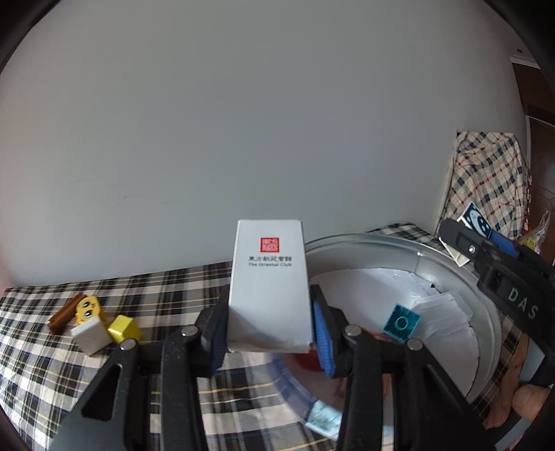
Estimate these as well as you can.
Distance between the spot at pixel (415, 202) and the round metal tin at (451, 264) please
Somewhere around 32.6 cm.
Find a yellow cube and give the pixel.
(123, 328)
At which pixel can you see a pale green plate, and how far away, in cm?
I don't see the pale green plate anywhere in the frame.
